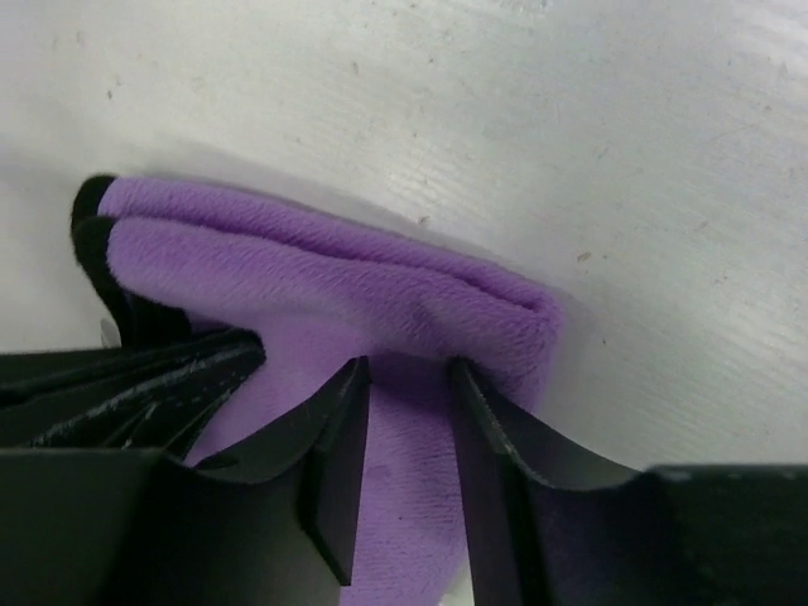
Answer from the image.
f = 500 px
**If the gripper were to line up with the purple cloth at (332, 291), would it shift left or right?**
left

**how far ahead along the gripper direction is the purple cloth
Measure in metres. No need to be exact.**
approximately 0.01 metres

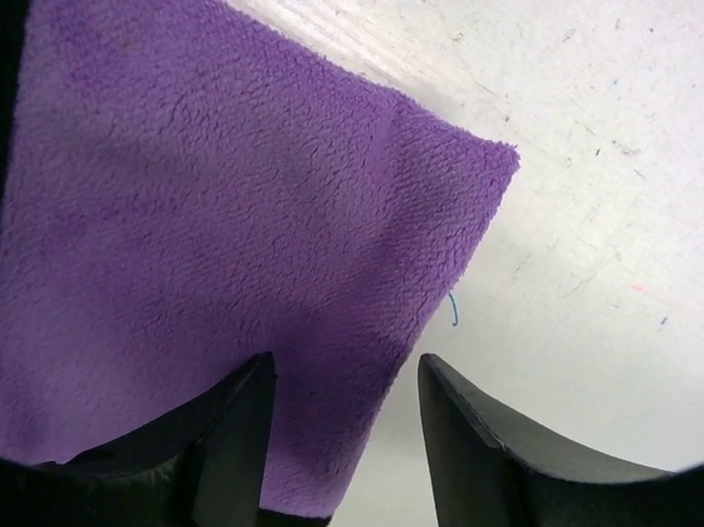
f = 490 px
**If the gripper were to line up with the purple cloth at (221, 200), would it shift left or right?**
left

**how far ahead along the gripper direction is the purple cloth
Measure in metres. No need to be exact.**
approximately 0.02 metres

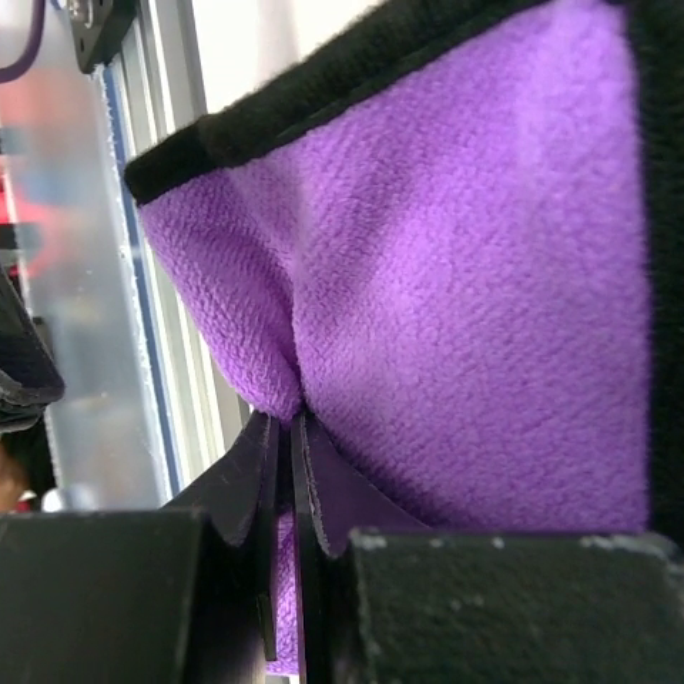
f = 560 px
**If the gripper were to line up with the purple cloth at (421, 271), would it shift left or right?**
right

